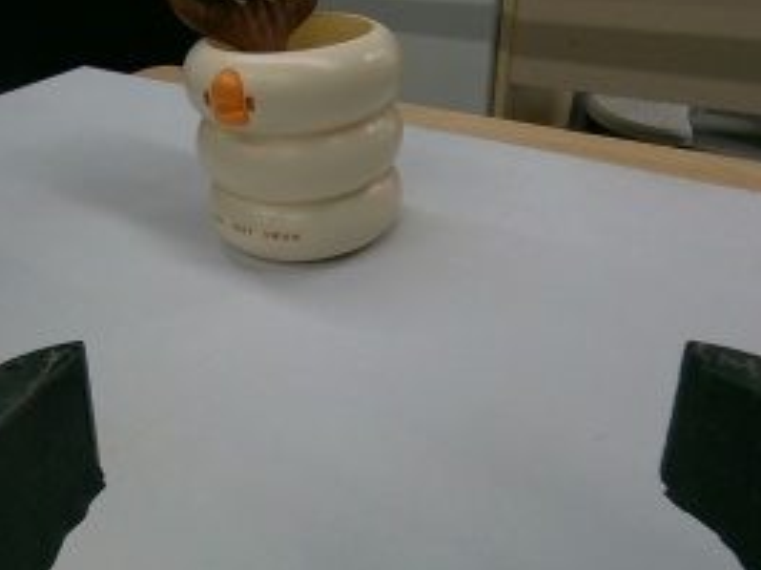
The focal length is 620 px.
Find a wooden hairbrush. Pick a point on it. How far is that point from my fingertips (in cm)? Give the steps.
Where the fingertips would meet: pixel (371, 362), depth ≈ 11.2 cm
Wooden hairbrush: pixel (244, 15), depth ≈ 27.5 cm
Ahead = object depth - fingertip depth = 27.5 - 11.2 = 16.3 cm
Right of the fingertips ≈ -4.3 cm
Down from the fingertips ≈ -14.4 cm
Distance = √(ahead² + right² + down²) = √(16.3² + (-4.3)² + (-14.4)²) = 22.2 cm
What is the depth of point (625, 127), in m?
1.768
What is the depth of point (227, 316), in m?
0.283
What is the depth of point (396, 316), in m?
0.274
